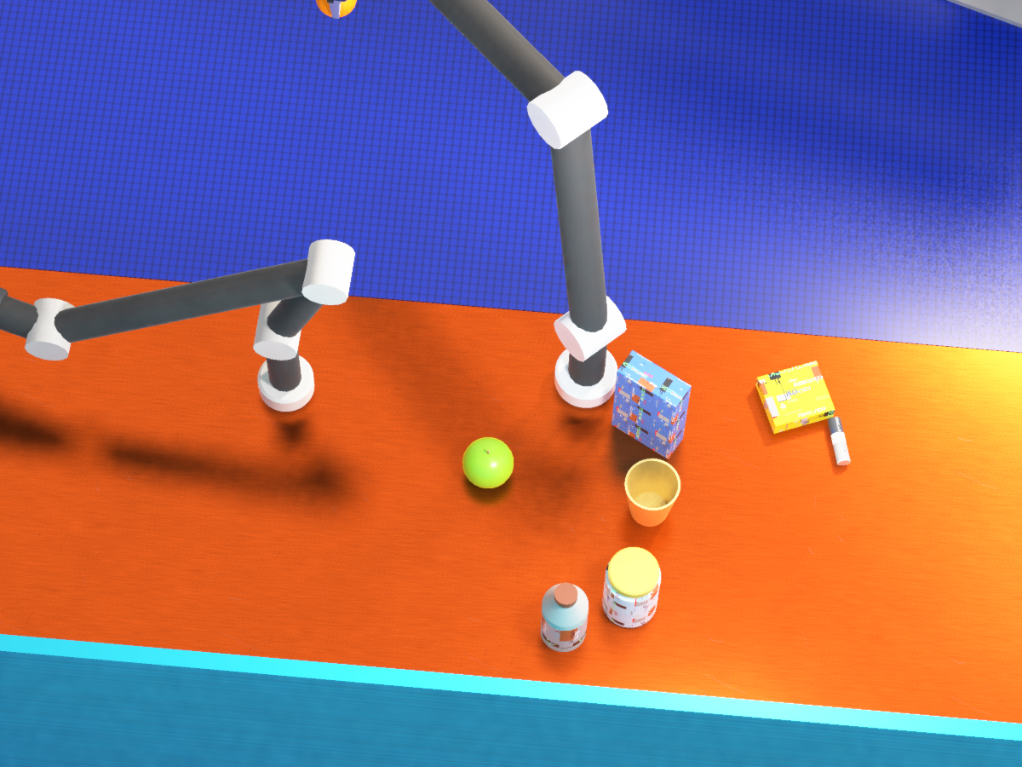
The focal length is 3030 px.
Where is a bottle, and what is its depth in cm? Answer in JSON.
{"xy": [564, 617], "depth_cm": 389.5}
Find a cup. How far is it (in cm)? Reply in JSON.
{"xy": [651, 491], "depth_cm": 408.0}
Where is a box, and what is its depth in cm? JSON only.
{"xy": [795, 397], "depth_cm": 411.7}
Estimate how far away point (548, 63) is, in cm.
359.9
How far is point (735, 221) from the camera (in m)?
5.002
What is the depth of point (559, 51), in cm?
513.2
